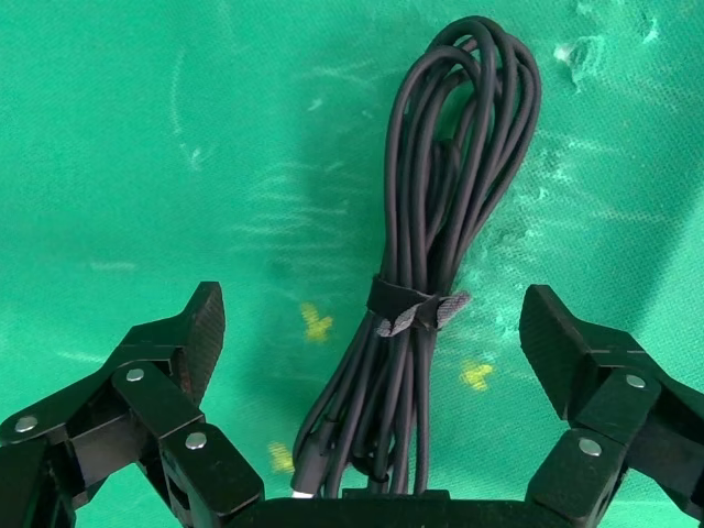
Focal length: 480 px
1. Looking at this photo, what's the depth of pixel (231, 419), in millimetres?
197 millimetres
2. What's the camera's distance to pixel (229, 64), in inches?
6.5 inches
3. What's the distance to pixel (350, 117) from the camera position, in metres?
0.164 metres
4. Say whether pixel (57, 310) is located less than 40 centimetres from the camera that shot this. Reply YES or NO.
YES
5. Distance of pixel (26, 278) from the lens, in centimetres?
19.5 centimetres
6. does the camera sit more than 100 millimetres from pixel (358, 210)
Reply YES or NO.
YES
